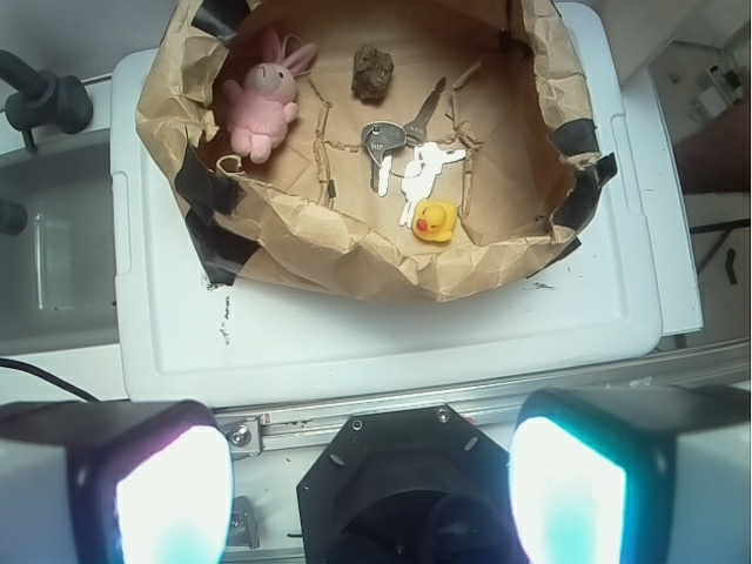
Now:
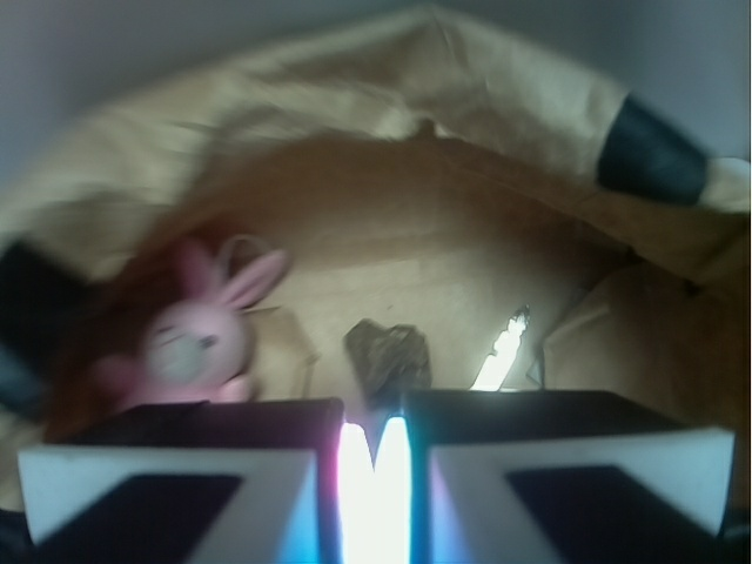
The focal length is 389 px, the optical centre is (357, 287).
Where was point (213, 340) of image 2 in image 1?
[283, 75]
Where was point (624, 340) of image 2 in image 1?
[498, 95]
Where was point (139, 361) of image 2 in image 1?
[245, 83]
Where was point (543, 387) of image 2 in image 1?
[453, 119]
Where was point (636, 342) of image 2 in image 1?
[504, 96]
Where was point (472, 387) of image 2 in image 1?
[415, 120]
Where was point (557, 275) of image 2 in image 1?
[462, 62]
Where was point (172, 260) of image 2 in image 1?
[259, 42]
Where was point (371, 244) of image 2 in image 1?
[361, 44]
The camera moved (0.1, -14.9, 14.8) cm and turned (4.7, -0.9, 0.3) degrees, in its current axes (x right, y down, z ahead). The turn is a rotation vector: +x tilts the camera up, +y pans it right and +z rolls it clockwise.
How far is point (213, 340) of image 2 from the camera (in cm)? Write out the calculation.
In image 1: (283, 75)
Lens distortion: small
Corrected for the turn = (283, 75) rotated by (-4.7, 0.9, -0.3) degrees = (291, 116)
Disparity in y = 116 - 340 = -224 px
Pixels from centre = 116 - 287 = -171 px
Depth = (focal length * move down - pixels from centre * move ahead) / disparity = (389 * (-14.9) - (-171) * 14.8) / (-224) = (-5796.1 - (-2530.8)) / (-224) = -3265.3 / (-224) = 14.6 cm
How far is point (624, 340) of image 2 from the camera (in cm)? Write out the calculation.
In image 1: (498, 95)
Lens distortion: too large to triangulate
Estimated depth: about 15.8 cm
